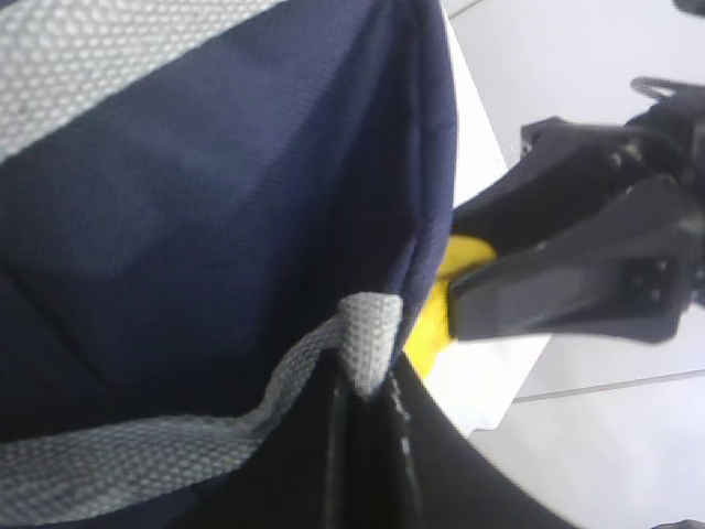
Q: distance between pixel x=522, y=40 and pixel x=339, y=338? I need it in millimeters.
It's about 864 mm.
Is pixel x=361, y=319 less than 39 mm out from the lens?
no
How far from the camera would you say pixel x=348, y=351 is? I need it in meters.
Its depth is about 0.097 m.
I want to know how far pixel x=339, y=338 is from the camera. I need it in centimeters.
About 9.9 cm.
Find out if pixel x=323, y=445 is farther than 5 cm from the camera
yes
